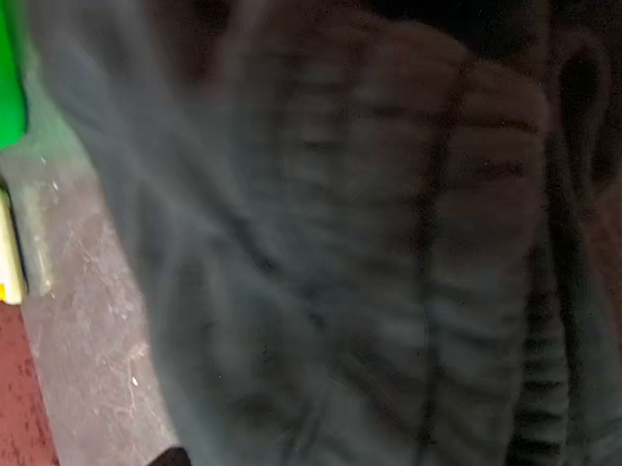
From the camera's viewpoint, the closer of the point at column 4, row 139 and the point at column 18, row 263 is the point at column 4, row 139.
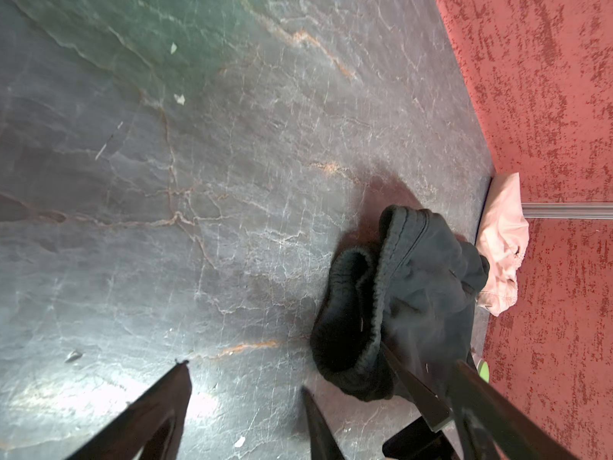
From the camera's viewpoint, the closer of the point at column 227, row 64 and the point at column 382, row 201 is the point at column 227, row 64.
